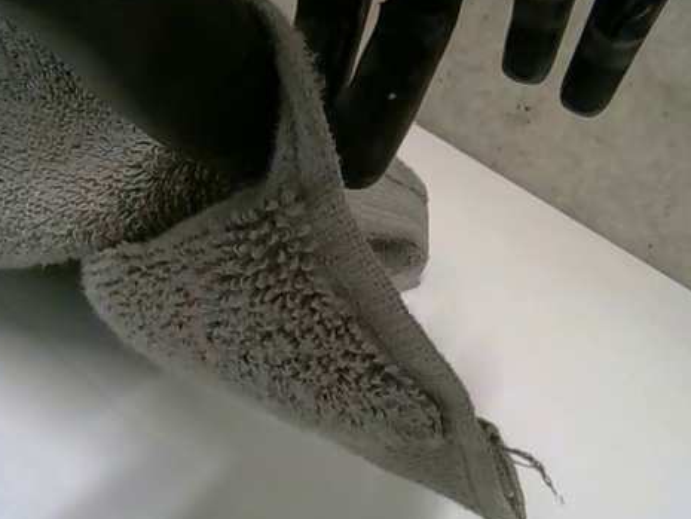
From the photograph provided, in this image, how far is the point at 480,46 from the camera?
0.632 metres

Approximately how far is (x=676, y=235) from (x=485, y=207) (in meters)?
0.216

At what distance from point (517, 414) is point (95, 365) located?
228 mm

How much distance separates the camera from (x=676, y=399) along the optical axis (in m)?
0.407

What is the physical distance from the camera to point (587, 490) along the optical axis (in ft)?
1.020

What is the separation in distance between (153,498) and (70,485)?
0.099ft

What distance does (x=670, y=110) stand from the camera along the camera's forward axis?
56.7 centimetres

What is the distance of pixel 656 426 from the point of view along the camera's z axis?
14.71 inches

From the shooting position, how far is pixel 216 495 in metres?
0.237

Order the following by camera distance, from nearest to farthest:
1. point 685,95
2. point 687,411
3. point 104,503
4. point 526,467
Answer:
point 104,503
point 526,467
point 687,411
point 685,95

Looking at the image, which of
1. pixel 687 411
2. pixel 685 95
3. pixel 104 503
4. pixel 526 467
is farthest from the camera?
pixel 685 95

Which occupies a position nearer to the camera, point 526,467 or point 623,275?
point 526,467

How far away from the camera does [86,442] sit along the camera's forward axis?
23.1 cm

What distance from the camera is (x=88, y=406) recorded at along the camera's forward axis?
9.55 inches

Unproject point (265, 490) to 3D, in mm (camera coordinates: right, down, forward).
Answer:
(-33, 95, 246)

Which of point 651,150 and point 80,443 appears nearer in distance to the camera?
point 80,443

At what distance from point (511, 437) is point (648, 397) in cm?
13.7

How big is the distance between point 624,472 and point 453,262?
18.2 cm

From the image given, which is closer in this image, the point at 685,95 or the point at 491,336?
the point at 491,336

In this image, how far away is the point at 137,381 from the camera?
0.259 m

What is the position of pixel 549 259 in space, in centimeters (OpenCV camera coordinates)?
(18.3, 0.0, 52.2)

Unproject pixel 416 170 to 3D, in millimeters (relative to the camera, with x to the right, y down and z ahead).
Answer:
(69, -86, 565)
